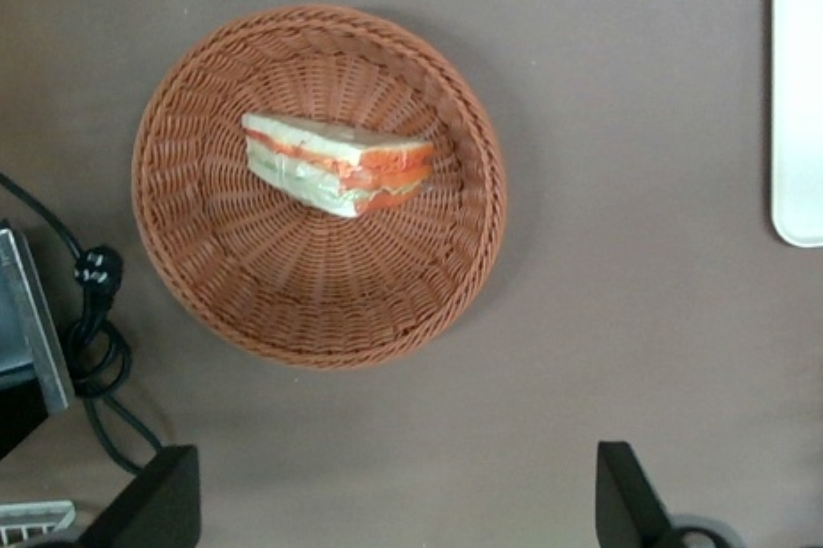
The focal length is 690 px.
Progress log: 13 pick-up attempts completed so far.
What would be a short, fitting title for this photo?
Lone Sandwich in a Wicker Basket
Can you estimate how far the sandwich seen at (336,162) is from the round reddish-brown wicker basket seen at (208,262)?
In the real scene, the round reddish-brown wicker basket seen at (208,262) and the sandwich seen at (336,162) are separated by 17.5cm, point to point.
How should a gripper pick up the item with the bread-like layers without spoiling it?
Gently, without squashing the layers.
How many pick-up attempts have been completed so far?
So far, 13 pick-up attempts have been completed.
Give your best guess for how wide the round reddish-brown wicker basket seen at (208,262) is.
The round reddish-brown wicker basket seen at (208,262) is approximately 28.9cm in width.
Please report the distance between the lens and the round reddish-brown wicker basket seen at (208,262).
Seen from the camera, the round reddish-brown wicker basket seen at (208,262) lies at a depth of 56.9cm.
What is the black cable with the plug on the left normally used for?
It is used to connect an electrical device to a power outlet.
